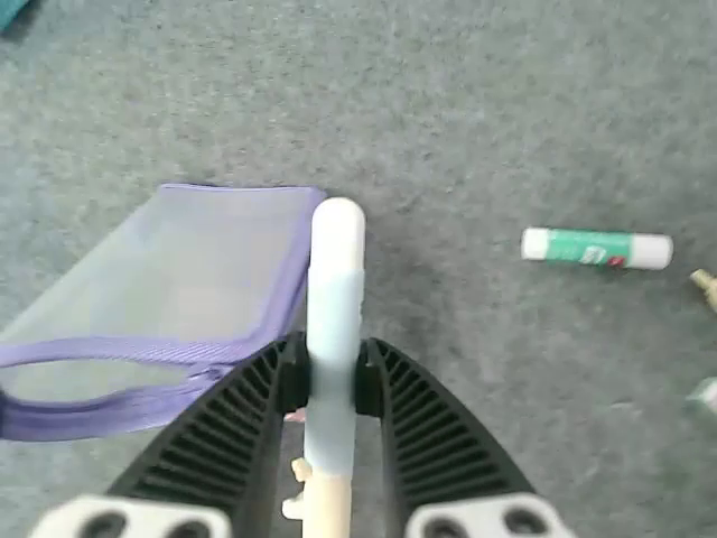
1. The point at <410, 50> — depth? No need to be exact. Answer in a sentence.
The point at <410, 50> sits 38 cm from the camera.
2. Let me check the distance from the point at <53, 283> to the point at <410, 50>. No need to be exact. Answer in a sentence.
As the crow flies, the point at <53, 283> to the point at <410, 50> is 32 cm.
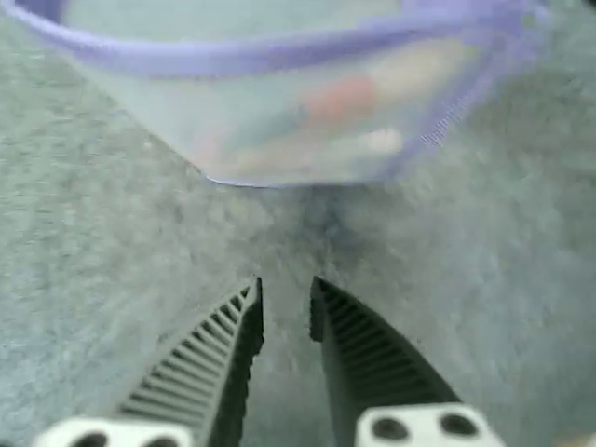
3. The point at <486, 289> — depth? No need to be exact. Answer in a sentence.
The point at <486, 289> sits 30 cm from the camera.
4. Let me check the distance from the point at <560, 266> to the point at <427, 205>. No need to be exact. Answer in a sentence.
As the crow flies, the point at <560, 266> to the point at <427, 205> is 11 cm.
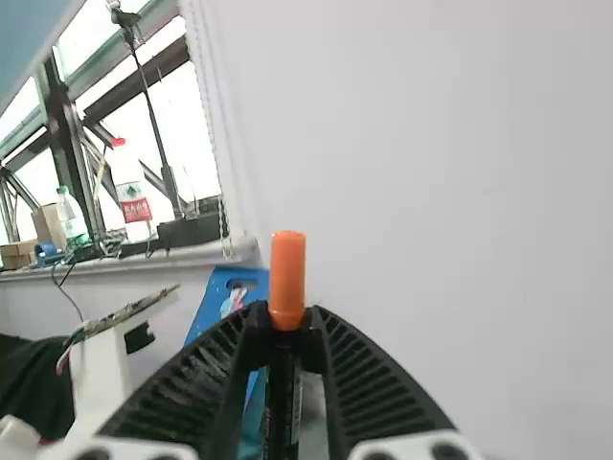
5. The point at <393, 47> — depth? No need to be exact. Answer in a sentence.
The point at <393, 47> sits 49 cm from the camera.
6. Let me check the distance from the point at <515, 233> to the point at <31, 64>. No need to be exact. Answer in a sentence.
As the crow flies, the point at <515, 233> to the point at <31, 64> is 141 cm.
